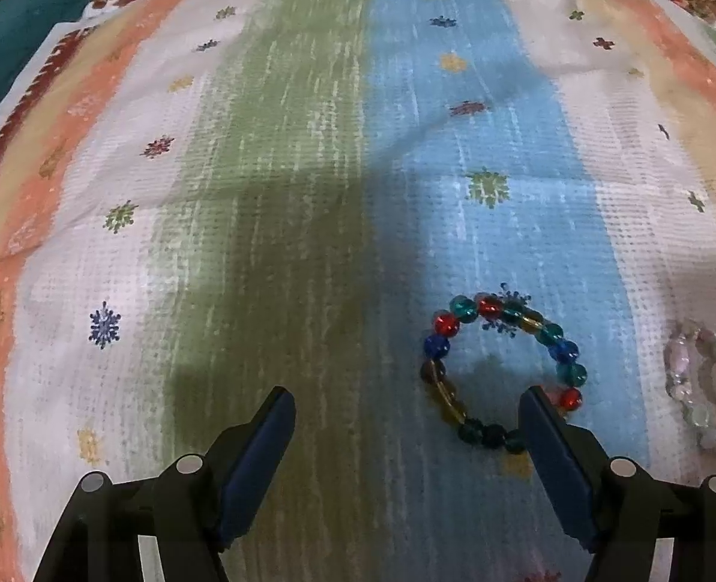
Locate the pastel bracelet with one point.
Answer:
(703, 390)

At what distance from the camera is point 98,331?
5.86 inches

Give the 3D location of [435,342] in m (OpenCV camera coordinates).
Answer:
(0.029, 0.019, 0.137)

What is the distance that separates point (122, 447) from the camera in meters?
0.127

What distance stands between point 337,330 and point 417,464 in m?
0.059

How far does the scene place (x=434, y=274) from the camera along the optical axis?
14.8cm

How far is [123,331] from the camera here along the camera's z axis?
148mm

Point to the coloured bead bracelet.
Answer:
(505, 372)

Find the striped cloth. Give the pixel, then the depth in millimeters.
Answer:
[304, 156], 177 millimeters

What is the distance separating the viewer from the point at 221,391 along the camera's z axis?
0.136 meters

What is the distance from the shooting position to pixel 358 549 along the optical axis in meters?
0.109

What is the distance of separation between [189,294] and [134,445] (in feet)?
0.234

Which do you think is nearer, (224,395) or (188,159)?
(224,395)

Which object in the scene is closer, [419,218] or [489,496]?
[489,496]

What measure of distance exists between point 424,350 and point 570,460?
0.242 feet

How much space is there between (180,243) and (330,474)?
12.3cm

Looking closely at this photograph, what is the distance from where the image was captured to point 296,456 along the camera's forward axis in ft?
0.409

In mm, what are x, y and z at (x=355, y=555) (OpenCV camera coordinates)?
(-4, 94, 108)

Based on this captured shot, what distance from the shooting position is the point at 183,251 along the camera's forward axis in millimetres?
161

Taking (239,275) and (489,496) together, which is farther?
(239,275)
